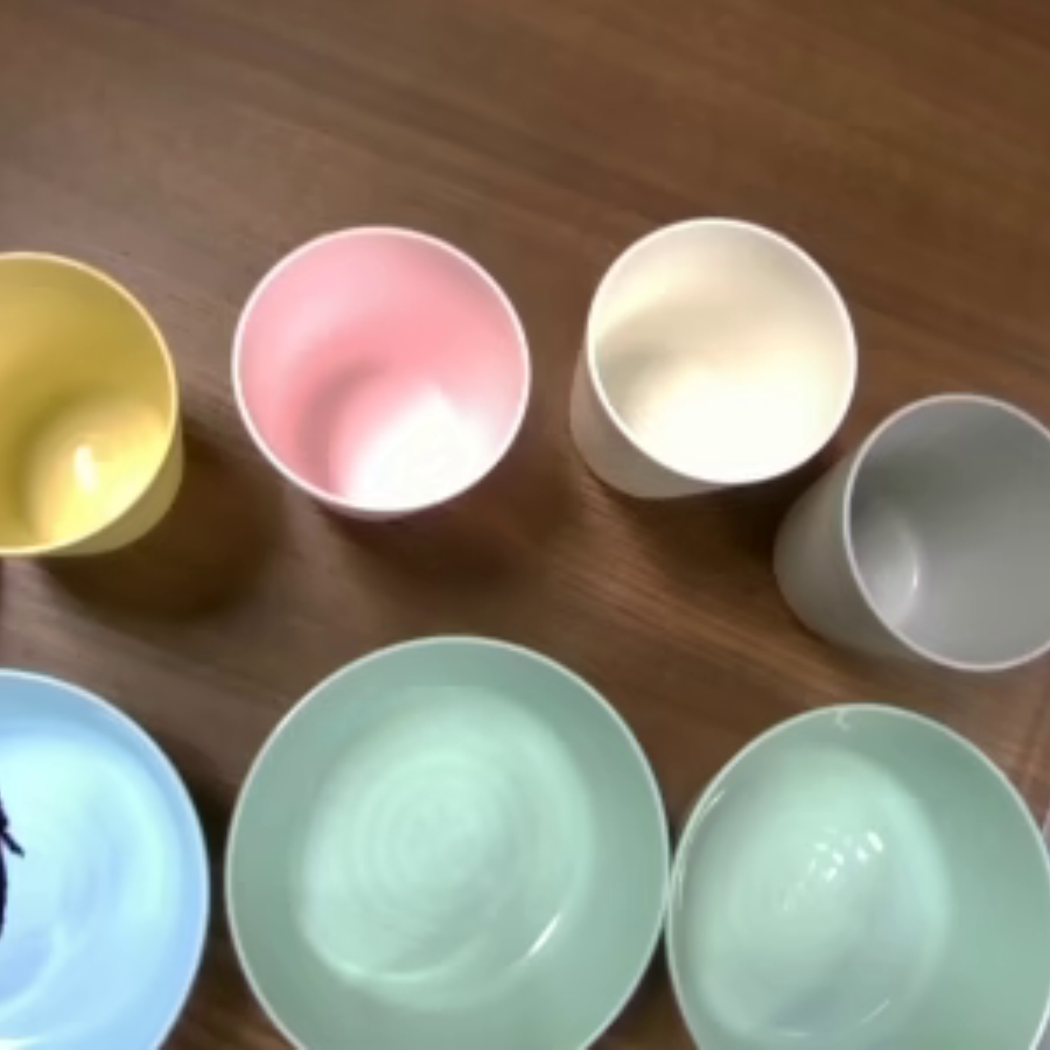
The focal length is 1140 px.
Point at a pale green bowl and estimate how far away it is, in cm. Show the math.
Pixel: (449, 845)
Endpoints: (229, 843), (666, 843)
Size in pixels = 666 − 229 = 437 px
True size ≈ 12.2 cm
Depth = focal length × true size / size in pixels = 1140 × 12.2 / 437 = 31.8 cm
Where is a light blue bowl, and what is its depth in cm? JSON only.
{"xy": [99, 957], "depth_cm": 32.5}
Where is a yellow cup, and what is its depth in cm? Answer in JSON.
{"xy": [19, 386], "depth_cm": 33.9}
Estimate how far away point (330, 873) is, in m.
0.341
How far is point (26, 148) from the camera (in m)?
0.379
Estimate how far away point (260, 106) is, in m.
0.396
